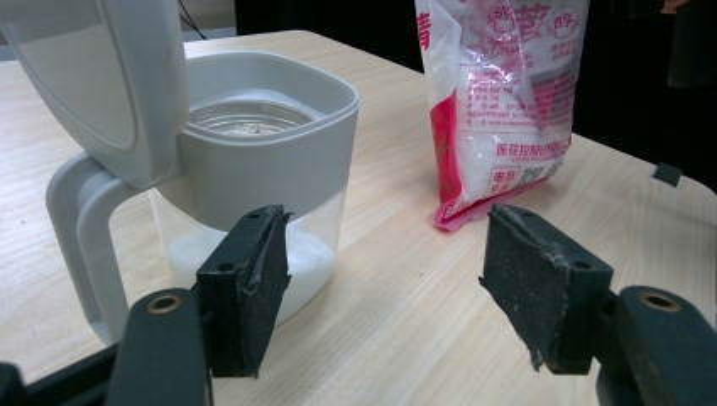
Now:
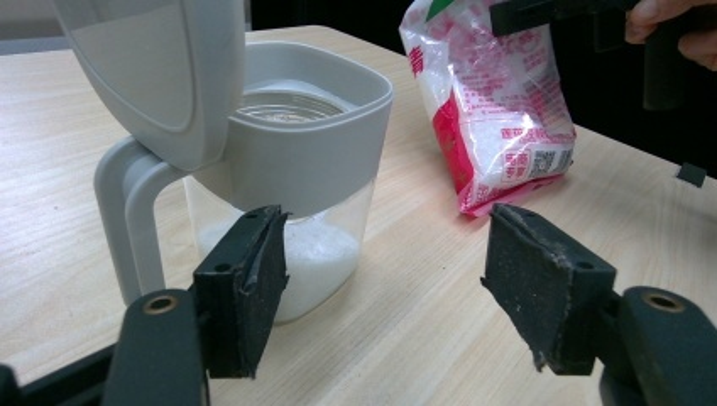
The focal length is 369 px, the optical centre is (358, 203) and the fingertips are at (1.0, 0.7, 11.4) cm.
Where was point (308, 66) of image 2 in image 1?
[276, 75]
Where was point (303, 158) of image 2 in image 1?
[266, 170]
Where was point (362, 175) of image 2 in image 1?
[332, 183]
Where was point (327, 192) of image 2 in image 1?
[296, 201]
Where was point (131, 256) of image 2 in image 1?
[89, 274]
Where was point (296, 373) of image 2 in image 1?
[269, 386]
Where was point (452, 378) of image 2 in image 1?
[426, 387]
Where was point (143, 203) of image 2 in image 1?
[98, 221]
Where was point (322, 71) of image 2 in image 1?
[290, 80]
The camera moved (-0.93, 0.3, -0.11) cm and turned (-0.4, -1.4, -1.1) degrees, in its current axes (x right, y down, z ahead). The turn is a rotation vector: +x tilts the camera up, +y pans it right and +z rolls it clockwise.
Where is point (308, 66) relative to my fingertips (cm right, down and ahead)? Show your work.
In image 1: (276, 75)
Lens distortion: small
Corrected for the turn = (276, 75) rotated by (0.4, 1.4, 1.1) degrees = (288, 71)
Parallax in x = 288 − 308 = -20 px
Pixels from centre = 288 − 358 = -70 px
Depth = (focal length × move right − pixels from centre × move ahead) / parallax = (369 × (-0.93) − (-70) × (-0.11)) / (-20) = (-343.17 − 7.7) / (-20) = -350.87 / (-20) = 17.5 cm
Right of the camera = (x − centre x) × depth / focal length = (308 − 358) × 17.5 / 369 = -2.4 cm
Down from the camera = (y − centre y) × depth / focal length = (66 − 203) × 17.5 / 369 = -6.5 cm
From the fingertips = (right, down, depth) − fingertips = (-2.4, -6.5, 17.5) − (1.0, 0.7, 11.4) = (-3.4, -7.2, 6.1) cm
Between the fingers? no
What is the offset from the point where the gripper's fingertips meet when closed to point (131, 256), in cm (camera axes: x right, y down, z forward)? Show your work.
In image 1: (89, 274)
Lens distortion: small
Corrected for the turn = (89, 274) rotated by (0.4, 1.4, 1.1) degrees = (102, 265)
Parallax in x = 102 − 131 = -29 px
Pixels from centre = 102 − 358 = -256 px
Depth = (focal length × move right − pixels from centre × move ahead) / parallax = (369 × (-0.93) − (-256) × (-0.11)) / (-29) = (-343.17 − 28.16) / (-29) = -371.33 / (-29) = 12.8 cm
Right of the camera = (x − centre x) × depth / focal length = (131 − 358) × 12.8 / 369 = -7.9 cm
Down from the camera = (y − centre y) × depth / focal length = (256 − 203) × 12.8 / 369 = 1.8 cm
From the fingertips = (right, down, depth) − fingertips = (-7.9, 1.8, 12.8) − (1.0, 0.7, 11.4) = (-8.9, 1.1, 1.4) cm
Between the fingers? no
